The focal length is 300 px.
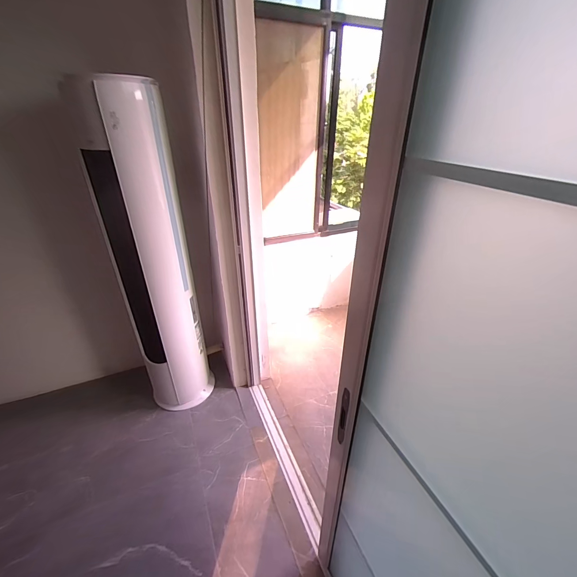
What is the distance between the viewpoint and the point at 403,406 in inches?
22.26

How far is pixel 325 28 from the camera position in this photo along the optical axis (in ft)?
5.790

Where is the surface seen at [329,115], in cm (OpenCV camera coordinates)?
(28.7, -120.6, 207.6)

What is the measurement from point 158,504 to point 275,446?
24.34 inches

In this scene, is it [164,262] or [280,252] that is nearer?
[164,262]

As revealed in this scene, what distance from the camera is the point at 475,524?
458 millimetres

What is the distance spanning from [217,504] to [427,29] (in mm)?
1791

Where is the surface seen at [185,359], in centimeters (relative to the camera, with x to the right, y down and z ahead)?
(-62.3, 42.8, 180.3)

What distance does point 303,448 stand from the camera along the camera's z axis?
5.474 feet

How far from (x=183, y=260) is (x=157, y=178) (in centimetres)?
43.0

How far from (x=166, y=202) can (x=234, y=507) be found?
4.890ft

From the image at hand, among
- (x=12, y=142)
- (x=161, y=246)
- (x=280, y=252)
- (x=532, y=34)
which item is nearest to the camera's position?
(x=532, y=34)

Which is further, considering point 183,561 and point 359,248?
point 183,561

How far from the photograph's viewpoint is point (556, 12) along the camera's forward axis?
40.5 cm

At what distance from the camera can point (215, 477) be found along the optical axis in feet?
5.020

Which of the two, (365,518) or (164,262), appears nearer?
(365,518)

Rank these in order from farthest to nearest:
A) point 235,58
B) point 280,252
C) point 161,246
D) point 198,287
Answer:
point 280,252, point 198,287, point 161,246, point 235,58

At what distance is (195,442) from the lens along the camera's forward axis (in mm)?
1733

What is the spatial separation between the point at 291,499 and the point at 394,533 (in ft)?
1.941

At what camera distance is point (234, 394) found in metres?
2.007

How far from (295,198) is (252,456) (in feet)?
5.551

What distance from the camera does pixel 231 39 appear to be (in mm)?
1167

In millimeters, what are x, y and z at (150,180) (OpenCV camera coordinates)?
(-619, -484, 1339)
